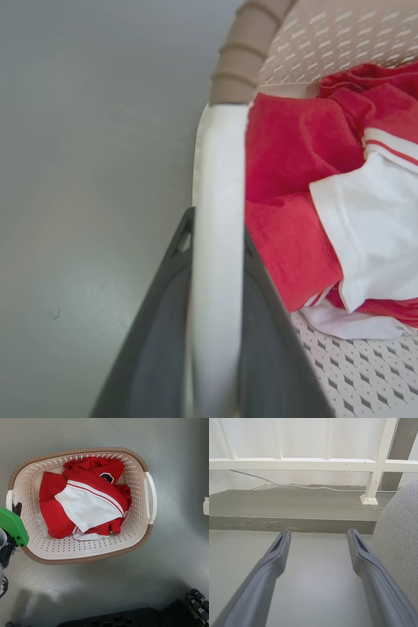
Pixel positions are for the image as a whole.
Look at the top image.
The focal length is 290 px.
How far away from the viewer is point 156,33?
0.629 feet

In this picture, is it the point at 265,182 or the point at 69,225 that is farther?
the point at 69,225

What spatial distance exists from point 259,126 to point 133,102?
9.3 cm

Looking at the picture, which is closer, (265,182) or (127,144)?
(265,182)

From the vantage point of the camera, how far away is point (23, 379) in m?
0.228

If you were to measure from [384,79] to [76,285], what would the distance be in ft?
0.841

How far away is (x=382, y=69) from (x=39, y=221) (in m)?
0.249

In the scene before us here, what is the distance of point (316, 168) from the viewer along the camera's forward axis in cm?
15.9

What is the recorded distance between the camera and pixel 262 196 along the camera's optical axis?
17.6 centimetres

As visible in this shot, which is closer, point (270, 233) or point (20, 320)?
point (270, 233)

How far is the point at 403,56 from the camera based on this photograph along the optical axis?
16.5 cm

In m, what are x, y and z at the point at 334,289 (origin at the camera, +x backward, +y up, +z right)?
(-0.208, -0.059, 0.091)

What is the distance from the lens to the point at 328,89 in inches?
7.07

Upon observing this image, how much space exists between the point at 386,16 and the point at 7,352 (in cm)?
32.9

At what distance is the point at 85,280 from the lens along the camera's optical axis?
0.221m

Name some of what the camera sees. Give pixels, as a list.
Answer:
- white handle (217,162)

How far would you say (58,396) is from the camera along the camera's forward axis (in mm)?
240

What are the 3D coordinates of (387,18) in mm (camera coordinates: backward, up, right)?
(-120, 85, 79)
